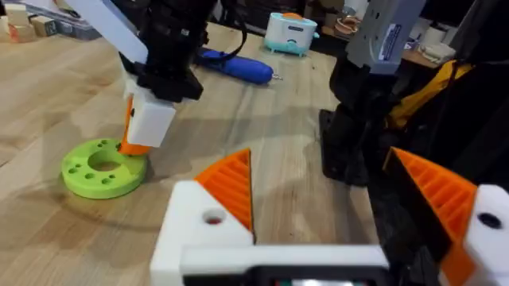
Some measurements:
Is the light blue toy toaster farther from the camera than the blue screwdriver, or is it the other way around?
The light blue toy toaster is the more distant one.

